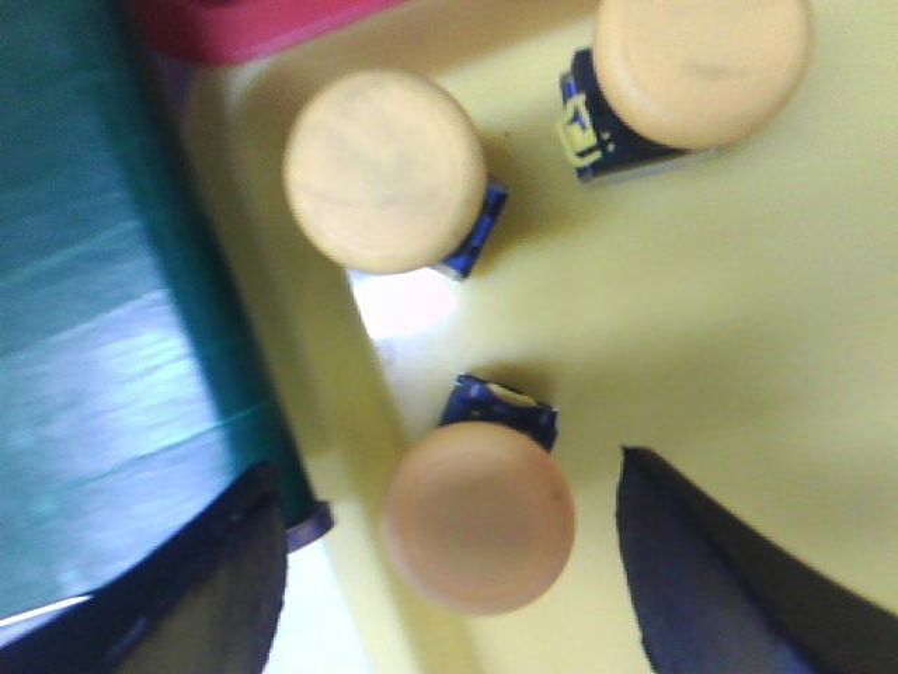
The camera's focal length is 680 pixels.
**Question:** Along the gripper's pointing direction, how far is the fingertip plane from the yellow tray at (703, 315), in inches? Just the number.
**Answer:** 3.6

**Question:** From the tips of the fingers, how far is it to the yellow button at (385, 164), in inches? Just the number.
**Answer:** 2.6

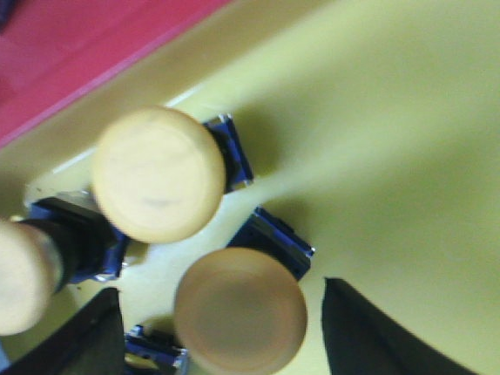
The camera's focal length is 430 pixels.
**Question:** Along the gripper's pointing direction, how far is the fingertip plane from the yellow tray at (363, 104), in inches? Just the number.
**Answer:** 3.3

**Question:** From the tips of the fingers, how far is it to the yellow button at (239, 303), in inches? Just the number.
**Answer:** 0.3

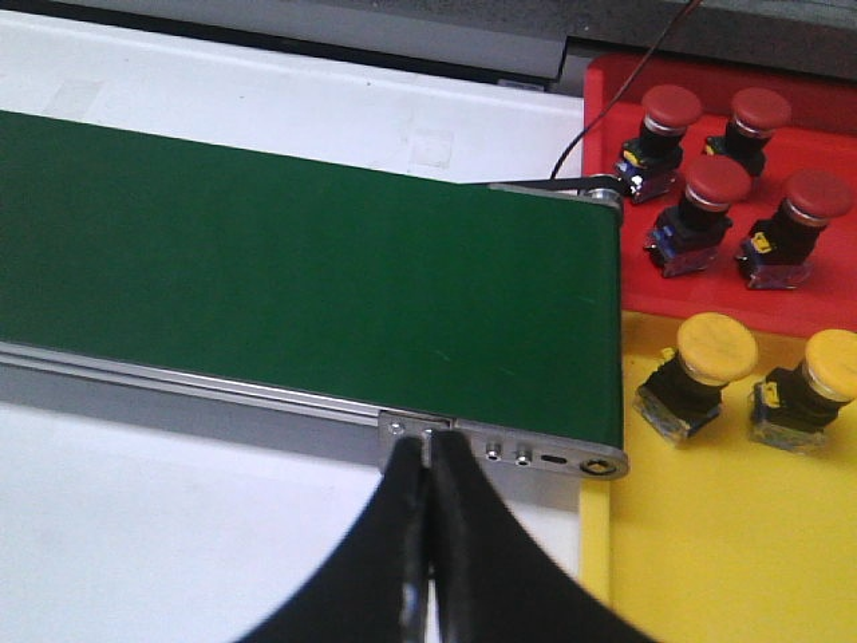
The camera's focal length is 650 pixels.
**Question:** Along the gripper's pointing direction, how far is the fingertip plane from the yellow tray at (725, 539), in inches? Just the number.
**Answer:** 6.8

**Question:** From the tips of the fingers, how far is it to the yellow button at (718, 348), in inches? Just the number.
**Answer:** 9.4

